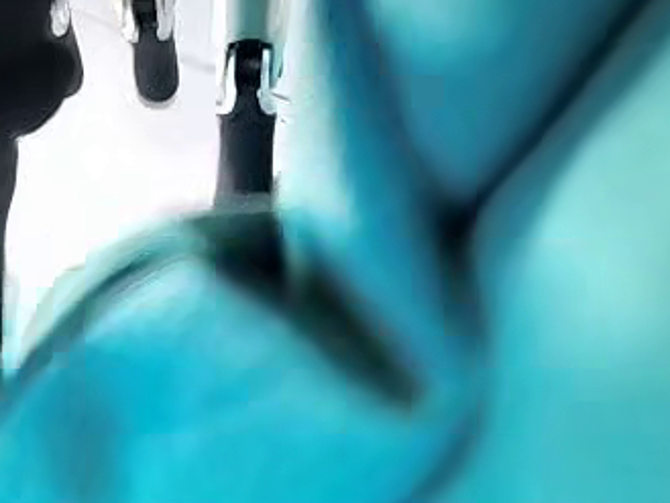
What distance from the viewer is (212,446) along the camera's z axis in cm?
6.6

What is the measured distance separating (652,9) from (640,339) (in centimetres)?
2.5

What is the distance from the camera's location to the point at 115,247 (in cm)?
7.1

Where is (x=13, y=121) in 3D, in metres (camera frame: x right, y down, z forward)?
(-0.030, -0.012, 0.056)

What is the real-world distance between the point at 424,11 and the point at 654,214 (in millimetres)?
23

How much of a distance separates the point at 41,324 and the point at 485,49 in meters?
0.05

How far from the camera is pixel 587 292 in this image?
0.06 metres

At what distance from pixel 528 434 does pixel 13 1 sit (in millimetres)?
59

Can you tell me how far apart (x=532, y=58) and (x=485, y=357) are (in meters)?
0.03

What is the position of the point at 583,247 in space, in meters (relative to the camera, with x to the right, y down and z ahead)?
(0.019, 0.000, 0.057)

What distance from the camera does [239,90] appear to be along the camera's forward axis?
149 mm

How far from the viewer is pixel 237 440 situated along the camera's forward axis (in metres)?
0.07

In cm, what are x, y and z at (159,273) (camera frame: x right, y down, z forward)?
(-1.8, 0.2, 6.3)

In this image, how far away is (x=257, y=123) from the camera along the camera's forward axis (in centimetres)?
14.9

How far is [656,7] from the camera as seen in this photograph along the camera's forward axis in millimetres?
54

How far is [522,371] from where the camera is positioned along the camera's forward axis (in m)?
0.06

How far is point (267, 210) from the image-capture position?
0.07 metres
